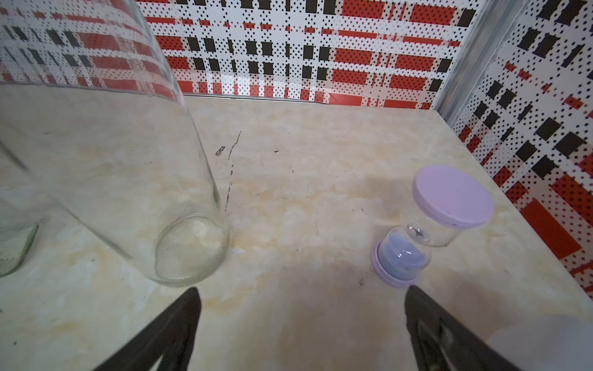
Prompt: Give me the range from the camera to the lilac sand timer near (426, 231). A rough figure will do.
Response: I'd estimate 14 cm.

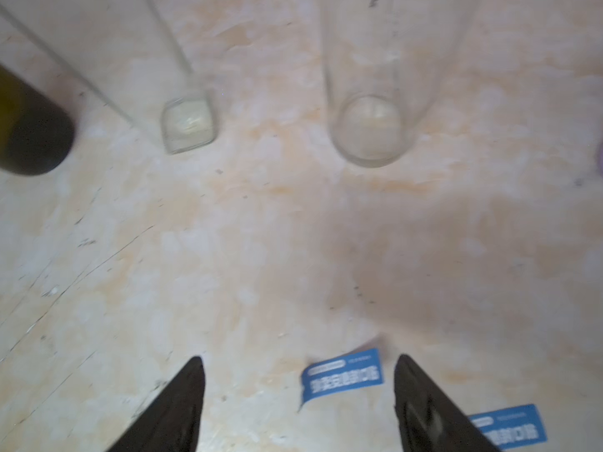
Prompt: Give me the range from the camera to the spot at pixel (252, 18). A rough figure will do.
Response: I'd estimate 29 cm.

